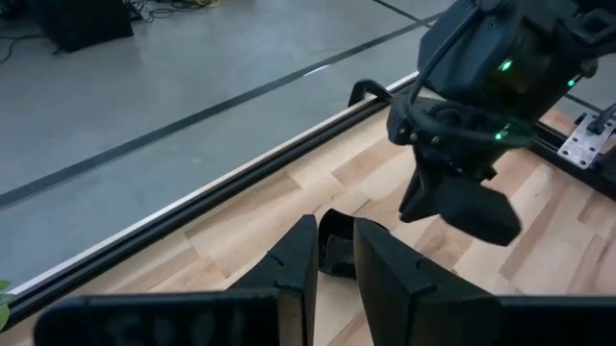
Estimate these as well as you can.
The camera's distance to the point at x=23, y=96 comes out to 175 centimeters.
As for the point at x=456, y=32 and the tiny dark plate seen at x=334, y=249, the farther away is the tiny dark plate seen at x=334, y=249.
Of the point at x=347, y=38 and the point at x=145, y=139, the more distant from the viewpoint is the point at x=347, y=38.
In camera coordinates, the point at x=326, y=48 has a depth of 243 centimeters.
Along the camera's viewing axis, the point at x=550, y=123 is 64 centimeters out.
